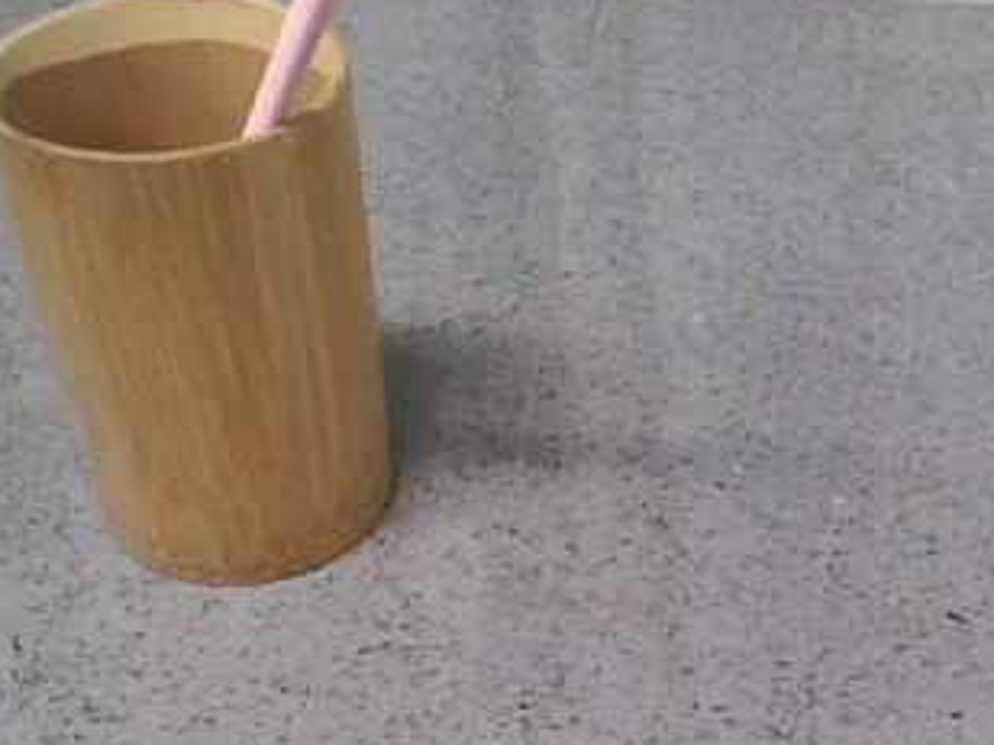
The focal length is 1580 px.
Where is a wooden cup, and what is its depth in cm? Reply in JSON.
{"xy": [195, 249], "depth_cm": 34.3}
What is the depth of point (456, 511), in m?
0.442
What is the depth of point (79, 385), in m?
0.381
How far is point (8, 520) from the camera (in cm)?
43.7
